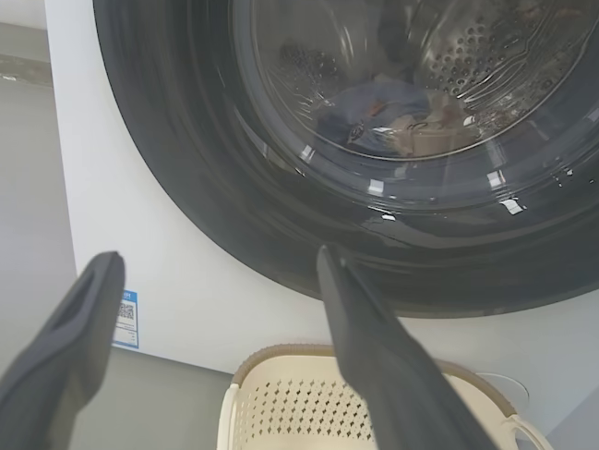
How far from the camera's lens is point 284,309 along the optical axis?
0.489 metres

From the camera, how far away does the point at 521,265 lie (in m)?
0.381

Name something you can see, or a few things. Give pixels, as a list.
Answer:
- clothes (391, 119)

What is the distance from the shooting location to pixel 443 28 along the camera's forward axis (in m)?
0.337

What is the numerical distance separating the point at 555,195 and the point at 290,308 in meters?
0.259

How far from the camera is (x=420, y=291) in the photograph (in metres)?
0.402

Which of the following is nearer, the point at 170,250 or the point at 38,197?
the point at 170,250

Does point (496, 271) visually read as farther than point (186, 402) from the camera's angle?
No

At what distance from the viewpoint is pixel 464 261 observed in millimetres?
388

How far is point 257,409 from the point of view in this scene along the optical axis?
50.2 cm

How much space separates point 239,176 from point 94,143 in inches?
5.46

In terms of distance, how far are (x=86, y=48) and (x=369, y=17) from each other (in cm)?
22.3

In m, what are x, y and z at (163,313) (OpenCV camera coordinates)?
(-0.157, 0.103, 0.516)

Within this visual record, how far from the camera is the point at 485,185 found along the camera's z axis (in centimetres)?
40.0

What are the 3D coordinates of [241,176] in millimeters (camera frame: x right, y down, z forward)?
(-48, -39, 369)

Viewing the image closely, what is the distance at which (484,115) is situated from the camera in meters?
0.384

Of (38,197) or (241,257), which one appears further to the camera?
(38,197)

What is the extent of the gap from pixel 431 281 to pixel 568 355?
200 mm
